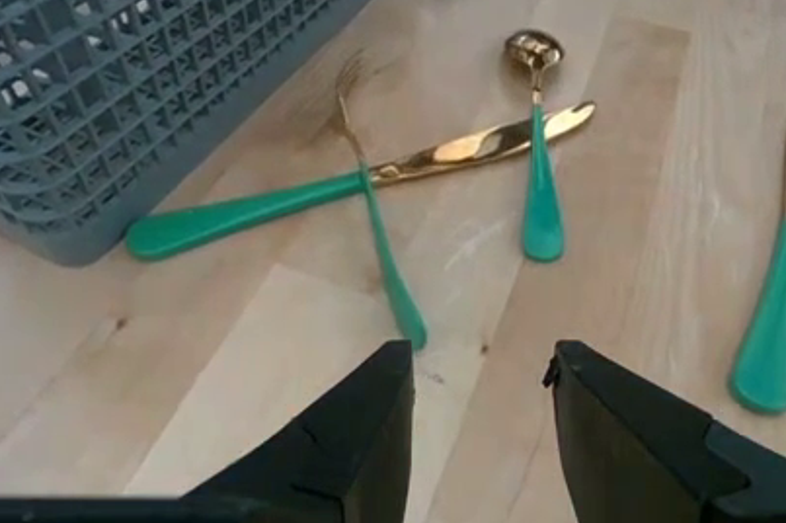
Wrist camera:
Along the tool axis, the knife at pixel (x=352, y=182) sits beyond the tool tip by 18 cm.
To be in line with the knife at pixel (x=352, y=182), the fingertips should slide 5 cm left.
